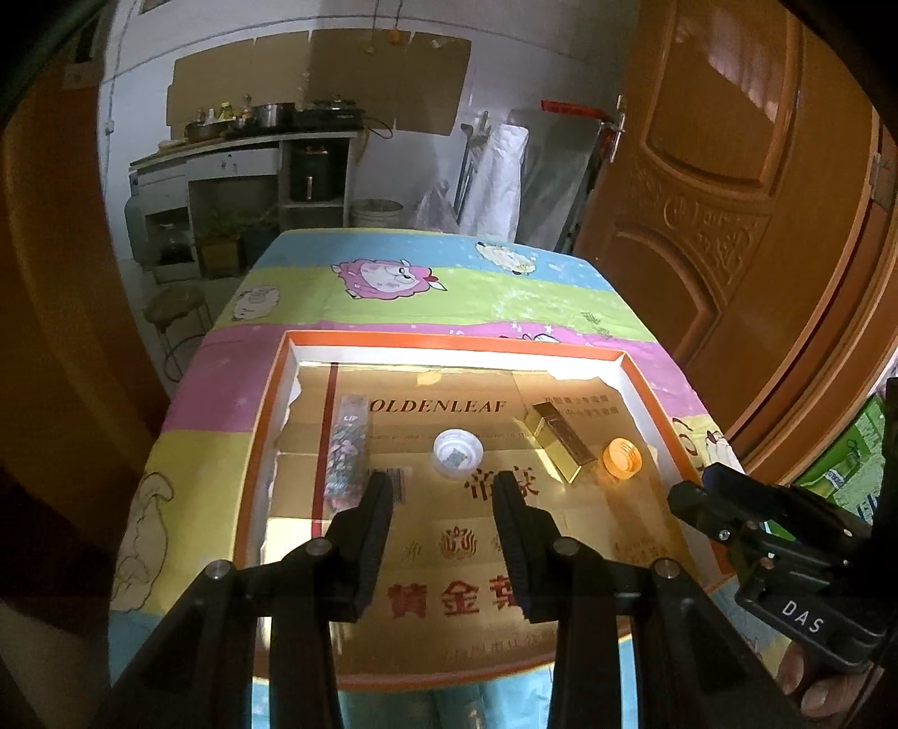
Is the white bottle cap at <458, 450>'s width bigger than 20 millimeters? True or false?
true
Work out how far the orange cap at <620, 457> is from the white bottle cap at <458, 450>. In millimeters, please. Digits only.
122
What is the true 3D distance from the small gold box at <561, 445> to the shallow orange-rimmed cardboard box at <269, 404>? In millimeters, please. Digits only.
189
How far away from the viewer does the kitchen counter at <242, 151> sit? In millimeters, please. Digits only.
1031
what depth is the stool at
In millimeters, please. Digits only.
870
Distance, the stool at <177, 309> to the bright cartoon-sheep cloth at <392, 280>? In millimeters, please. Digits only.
981
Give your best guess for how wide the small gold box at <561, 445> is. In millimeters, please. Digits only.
24
